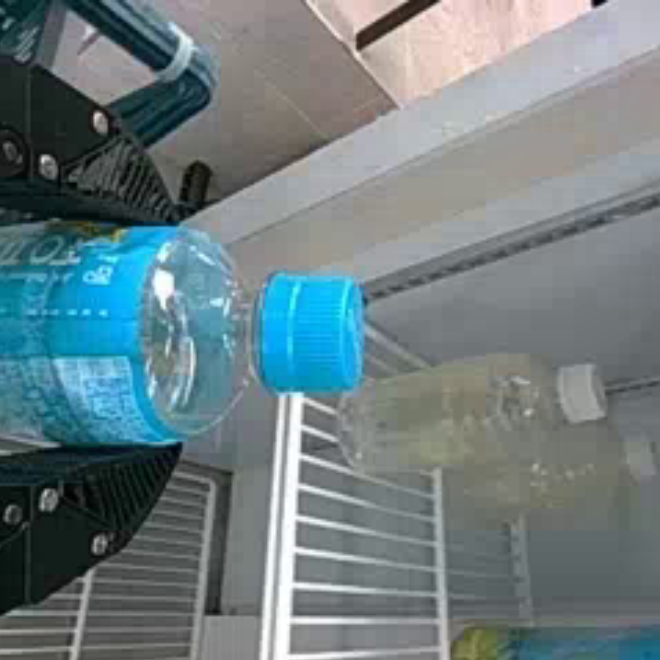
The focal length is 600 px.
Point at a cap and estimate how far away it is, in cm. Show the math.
Position in the image: (313, 305)
Edge pixels: (312, 274), (312, 390)
Span in the image = 390 − 274 = 116 px
Real span ≈ 3.2 cm
Depth = focal length × real span / span in the image = 600 × 3.2 / 116 = 16.6 cm
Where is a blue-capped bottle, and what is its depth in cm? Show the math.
Position in the image: (70, 332)
Edge pixels: (117, 227), (117, 443)
Span in the image = 443 − 227 = 216 px
Real span ≈ 5.5 cm
Depth = focal length × real span / span in the image = 600 × 5.5 / 216 = 15.3 cm
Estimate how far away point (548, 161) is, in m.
0.287
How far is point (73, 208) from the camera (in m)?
0.151
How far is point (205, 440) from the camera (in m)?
0.734
